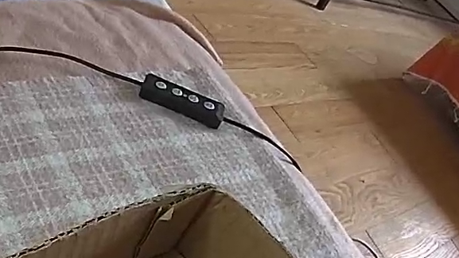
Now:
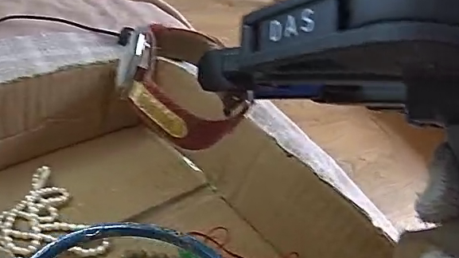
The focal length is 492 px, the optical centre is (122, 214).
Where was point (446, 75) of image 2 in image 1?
moved
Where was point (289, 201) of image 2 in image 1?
out of view
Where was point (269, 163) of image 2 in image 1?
out of view
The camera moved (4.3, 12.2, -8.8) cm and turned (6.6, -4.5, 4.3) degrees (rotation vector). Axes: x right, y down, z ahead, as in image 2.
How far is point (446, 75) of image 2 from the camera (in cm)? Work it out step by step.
In image 1: it moved, so can't triangulate
Depth by eye ~ 9.4 cm
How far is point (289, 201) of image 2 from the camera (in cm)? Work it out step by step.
In image 1: out of view, so can't triangulate
Depth by eye ~ 29.4 cm
